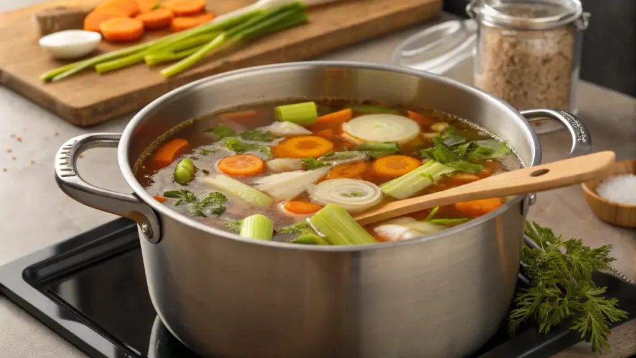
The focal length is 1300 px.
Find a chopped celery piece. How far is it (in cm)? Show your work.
Location: (415, 180)
Opposite edges: (384, 193), (448, 166)
Span in pixels = √((448 − 384)² + (193 − 166)²) = 69 px
True span ≈ 4.6 cm
Depth = focal length × true span ÷ span in pixels = 1300 × 4.6 ÷ 69 = 86.7 cm
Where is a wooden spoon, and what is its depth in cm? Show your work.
Location: (502, 186)
Opposite edges: (355, 219), (613, 161)
Span in pixels = √((613 − 355)² + (219 − 161)²) = 264 px
True span ≈ 15.2 cm
Depth = focal length × true span ÷ span in pixels = 1300 × 15.2 ÷ 264 = 74.8 cm
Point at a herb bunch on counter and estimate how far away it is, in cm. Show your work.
Location: (565, 287)
Opposite edges: (526, 224), (607, 350)
Span in pixels = √((607 − 526)² + (350 − 224)²) = 150 px
True span ≈ 9.6 cm
Depth = focal length × true span ÷ span in pixels = 1300 × 9.6 ÷ 150 = 83.2 cm
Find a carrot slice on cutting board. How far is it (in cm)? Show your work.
Location: (122, 29)
Opposite edges: (100, 30), (143, 29)
Span in pixels = √((143 − 100)² + (30 − 29)²) = 43 px
True span ≈ 4.3 cm
Depth = focal length × true span ÷ span in pixels = 1300 × 4.3 ÷ 43 = 130.0 cm
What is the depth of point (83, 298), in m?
0.87
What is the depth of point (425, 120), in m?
0.94
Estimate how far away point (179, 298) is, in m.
0.77
